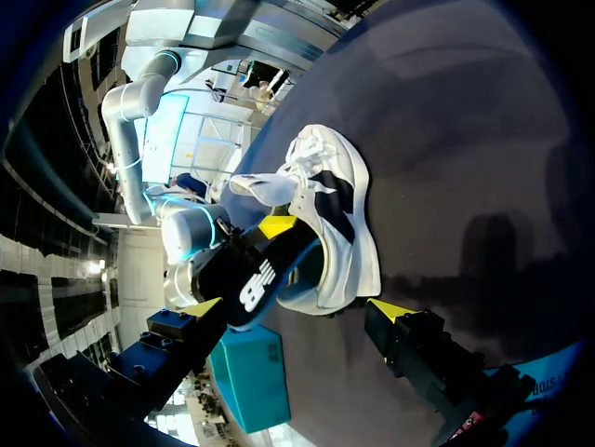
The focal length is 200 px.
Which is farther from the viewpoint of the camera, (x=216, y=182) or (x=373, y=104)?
(x=216, y=182)

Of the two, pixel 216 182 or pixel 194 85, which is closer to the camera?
pixel 194 85

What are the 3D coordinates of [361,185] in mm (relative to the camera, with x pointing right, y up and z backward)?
(86, 56, -245)

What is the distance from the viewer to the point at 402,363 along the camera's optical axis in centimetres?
5.7

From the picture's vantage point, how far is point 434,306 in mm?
162

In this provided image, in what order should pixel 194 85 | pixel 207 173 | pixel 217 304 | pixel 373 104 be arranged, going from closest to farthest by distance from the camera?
pixel 217 304 → pixel 373 104 → pixel 194 85 → pixel 207 173

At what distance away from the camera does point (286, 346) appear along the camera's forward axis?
1.313 ft

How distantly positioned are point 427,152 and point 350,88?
7.89 inches

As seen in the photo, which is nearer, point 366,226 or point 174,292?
point 366,226

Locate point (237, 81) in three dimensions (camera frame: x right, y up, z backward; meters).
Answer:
(-0.867, 2.175, -2.229)

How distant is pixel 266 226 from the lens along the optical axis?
0.742 feet

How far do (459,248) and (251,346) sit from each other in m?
0.432

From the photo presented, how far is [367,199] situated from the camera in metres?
0.257

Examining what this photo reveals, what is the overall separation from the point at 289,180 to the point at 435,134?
7.44 inches

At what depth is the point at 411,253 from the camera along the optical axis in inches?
7.75

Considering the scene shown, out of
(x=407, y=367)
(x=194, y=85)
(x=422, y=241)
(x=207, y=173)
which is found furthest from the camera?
(x=207, y=173)

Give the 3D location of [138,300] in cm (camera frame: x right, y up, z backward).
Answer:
(-623.4, -286.2, -556.4)

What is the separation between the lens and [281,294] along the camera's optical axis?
0.209m

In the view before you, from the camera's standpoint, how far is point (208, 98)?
2.540m

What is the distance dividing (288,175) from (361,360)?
281 millimetres

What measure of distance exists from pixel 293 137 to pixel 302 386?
58.1 centimetres

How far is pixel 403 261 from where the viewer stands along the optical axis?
0.205 metres

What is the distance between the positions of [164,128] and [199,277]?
2193 mm
